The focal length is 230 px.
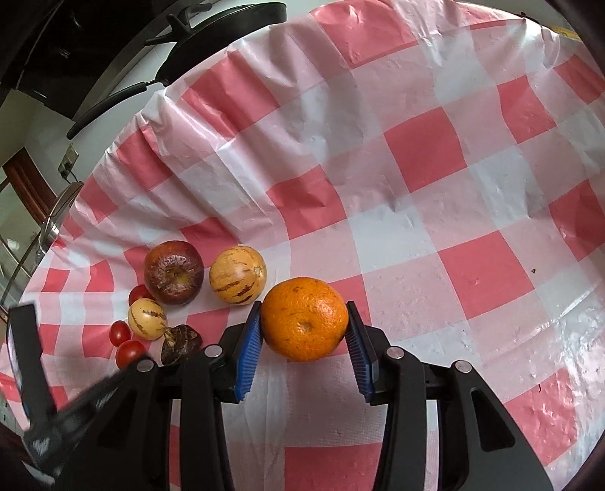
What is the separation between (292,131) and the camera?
0.15 meters

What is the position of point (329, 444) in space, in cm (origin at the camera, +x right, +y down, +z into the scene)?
(1.4, 10.2, 9.0)

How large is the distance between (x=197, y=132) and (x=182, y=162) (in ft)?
0.09

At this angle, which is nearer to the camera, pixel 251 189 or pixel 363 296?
pixel 363 296

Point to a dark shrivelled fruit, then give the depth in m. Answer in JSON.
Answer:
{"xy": [180, 342], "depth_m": 0.156}

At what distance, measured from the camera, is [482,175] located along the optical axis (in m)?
0.14

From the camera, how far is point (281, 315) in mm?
96

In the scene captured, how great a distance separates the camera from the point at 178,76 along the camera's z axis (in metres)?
0.28

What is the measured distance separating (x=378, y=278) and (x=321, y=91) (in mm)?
133

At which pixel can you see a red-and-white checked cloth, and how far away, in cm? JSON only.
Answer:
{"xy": [416, 159], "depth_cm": 15.4}

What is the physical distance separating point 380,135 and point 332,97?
0.04 m

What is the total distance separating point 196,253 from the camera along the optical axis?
213 millimetres

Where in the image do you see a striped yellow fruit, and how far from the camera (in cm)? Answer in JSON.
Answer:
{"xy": [238, 273], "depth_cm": 15.9}

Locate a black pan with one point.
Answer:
(223, 34)

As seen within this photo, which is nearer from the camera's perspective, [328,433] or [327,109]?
[328,433]

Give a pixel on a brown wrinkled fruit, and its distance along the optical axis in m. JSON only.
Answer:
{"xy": [173, 272], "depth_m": 0.189}

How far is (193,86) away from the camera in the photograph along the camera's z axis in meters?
0.12

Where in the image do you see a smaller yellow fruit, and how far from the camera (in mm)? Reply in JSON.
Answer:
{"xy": [148, 318], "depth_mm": 180}

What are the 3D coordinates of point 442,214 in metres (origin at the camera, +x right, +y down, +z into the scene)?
(0.105, -0.028, 0.153)

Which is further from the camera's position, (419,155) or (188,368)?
(419,155)

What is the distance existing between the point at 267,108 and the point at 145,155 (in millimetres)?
111

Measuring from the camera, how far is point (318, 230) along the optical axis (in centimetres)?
20.2

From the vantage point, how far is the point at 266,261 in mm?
207
